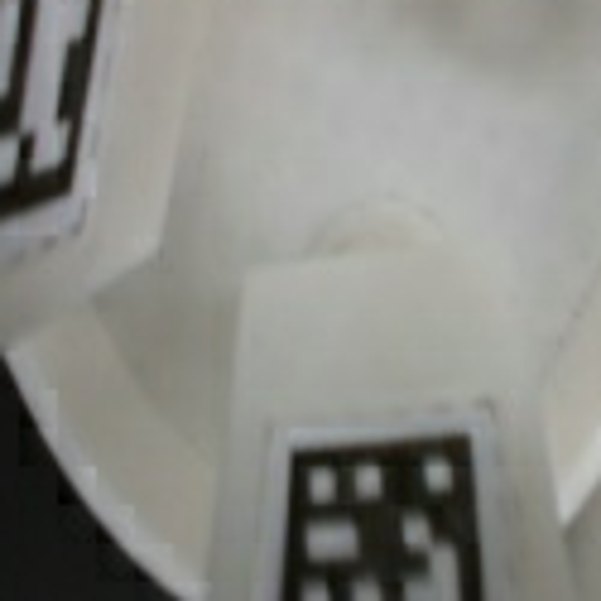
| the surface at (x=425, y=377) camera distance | 8.6 centimetres. |
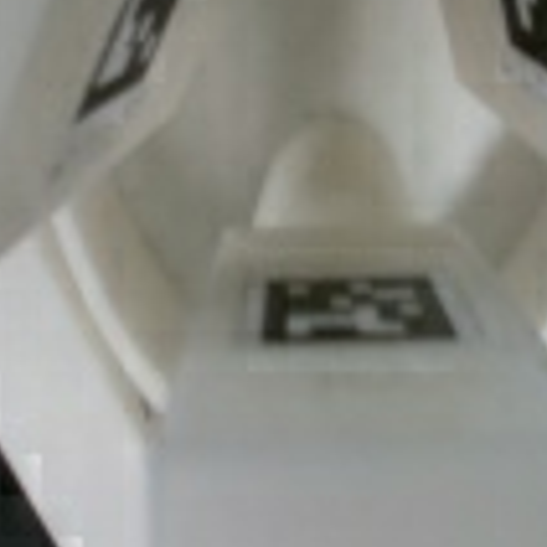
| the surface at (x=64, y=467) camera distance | 14.6 centimetres. |
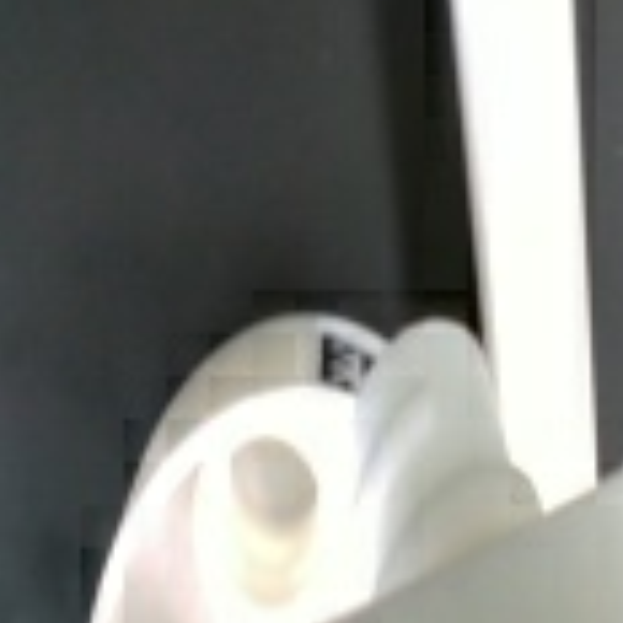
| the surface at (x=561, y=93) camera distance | 17.2 centimetres. |
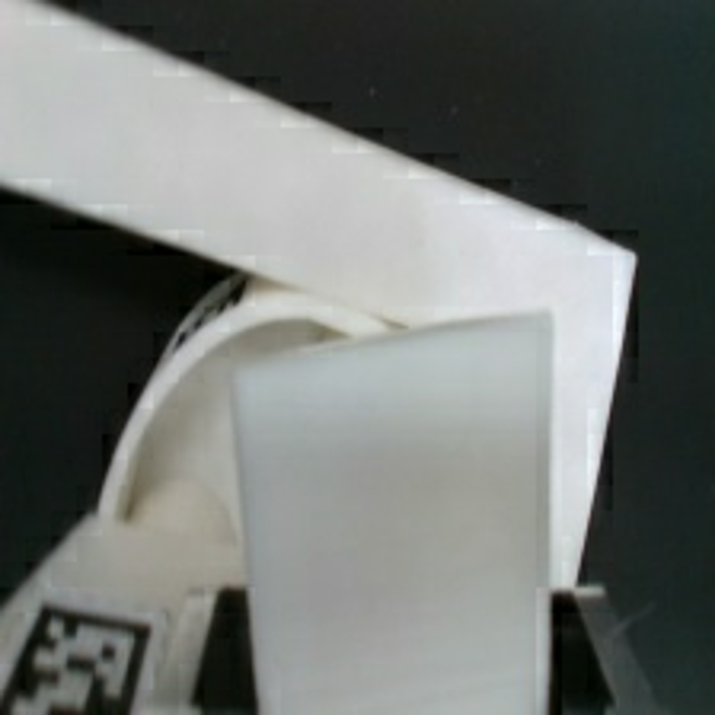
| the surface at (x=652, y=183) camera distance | 15.0 centimetres. |
